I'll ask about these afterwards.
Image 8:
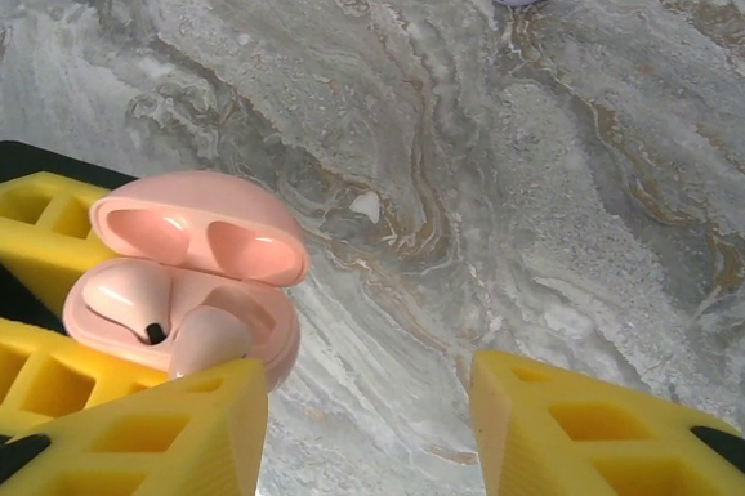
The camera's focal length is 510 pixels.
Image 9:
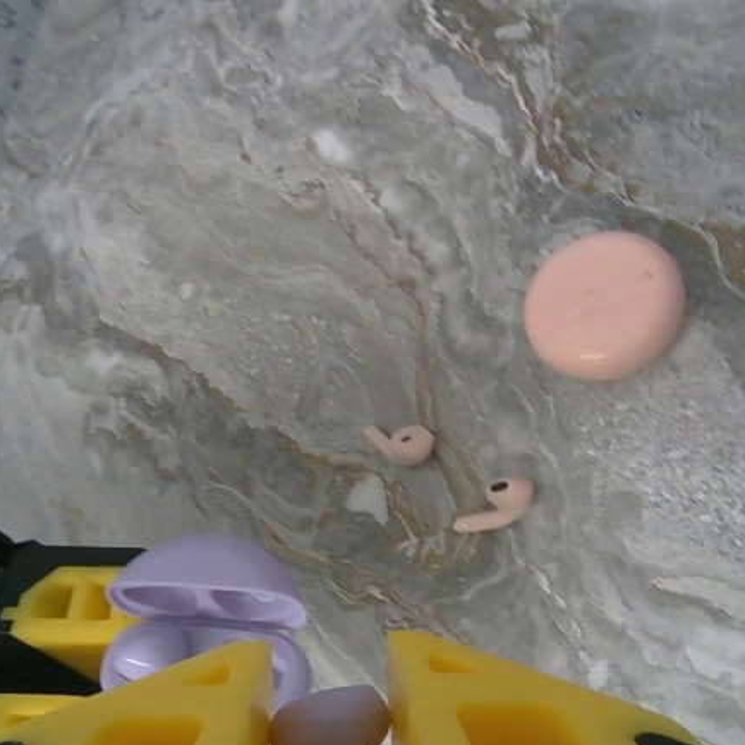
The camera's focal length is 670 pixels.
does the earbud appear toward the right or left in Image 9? Right
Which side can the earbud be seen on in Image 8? Left
